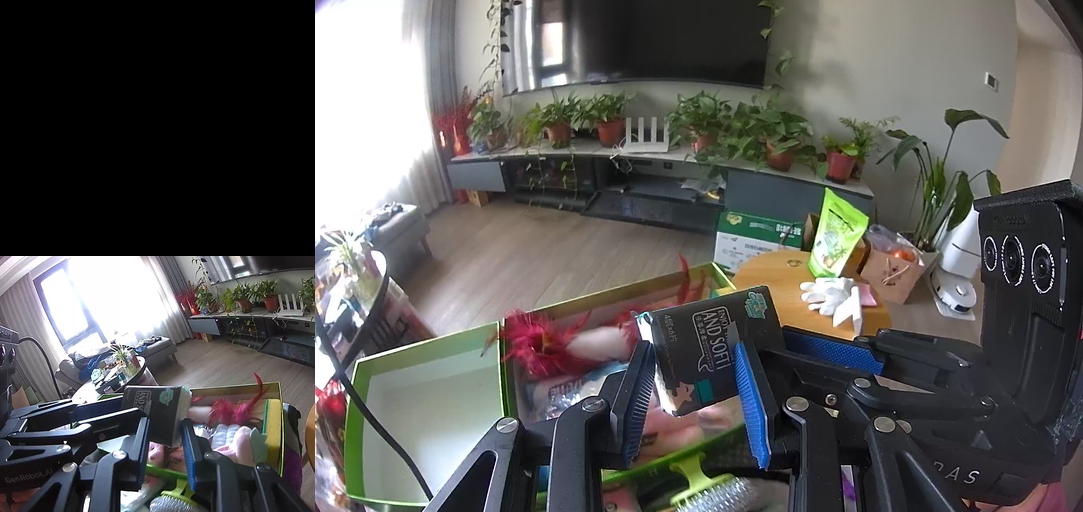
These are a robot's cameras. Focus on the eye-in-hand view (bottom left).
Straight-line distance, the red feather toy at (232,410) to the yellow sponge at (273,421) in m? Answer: 0.088 metres
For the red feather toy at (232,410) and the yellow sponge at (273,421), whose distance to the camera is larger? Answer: the red feather toy
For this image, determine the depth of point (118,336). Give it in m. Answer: 2.531 metres
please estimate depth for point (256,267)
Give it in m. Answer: 1.043 metres
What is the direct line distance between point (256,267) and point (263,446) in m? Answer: 1.616 metres
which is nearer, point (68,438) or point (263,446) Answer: point (68,438)
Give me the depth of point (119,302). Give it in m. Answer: 2.365 metres
